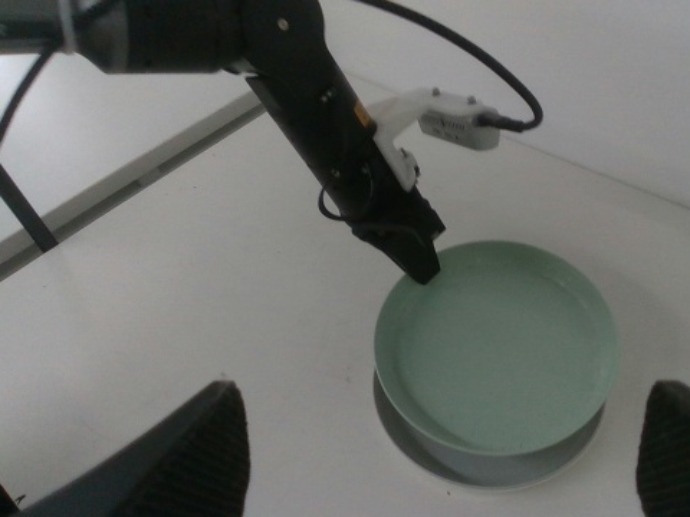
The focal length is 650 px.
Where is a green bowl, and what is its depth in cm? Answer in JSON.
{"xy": [503, 345], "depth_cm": 51.0}
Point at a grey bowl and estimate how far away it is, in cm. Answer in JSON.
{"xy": [431, 445], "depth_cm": 49.9}
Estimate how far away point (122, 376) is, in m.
0.58
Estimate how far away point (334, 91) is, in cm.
38.2
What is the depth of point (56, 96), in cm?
92.5
